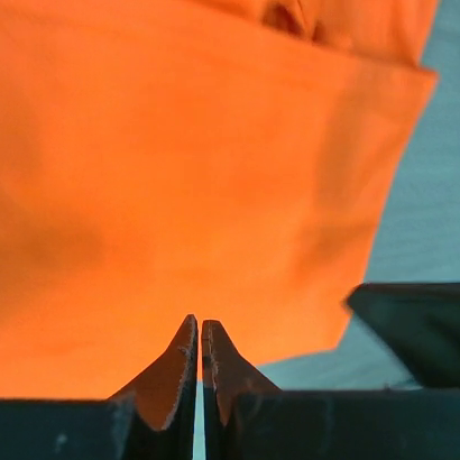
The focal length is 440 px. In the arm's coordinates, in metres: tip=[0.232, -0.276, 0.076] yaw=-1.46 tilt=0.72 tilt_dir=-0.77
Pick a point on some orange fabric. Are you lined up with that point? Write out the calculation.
Orange fabric: at (139, 163)
Where the gripper would land if lowered vertically: (129, 266)
Offset right in the image ≈ 0.008 m
Offset up in the image ≈ 0.044 m
Image right, in the arm's axes = (cos(yaw), sin(yaw)) = (cos(-1.46), sin(-1.46)) = (0.111, -0.994)
Image up, in the arm's axes = (-sin(yaw), cos(yaw)) = (0.994, 0.111)
Move = offset right * image right + offset up * image up = 0.008 * (0.111, -0.994) + 0.044 * (0.994, 0.111) = (0.045, -0.003) m
Target = tip + move = (0.232, -0.276) + (0.045, -0.003) = (0.277, -0.279) m
Distance to move = sqrt(0.045^2 + (-0.003)^2) = 0.045 m
Lined up (within 0.02 m)? 0.045 >= 0.02, so no
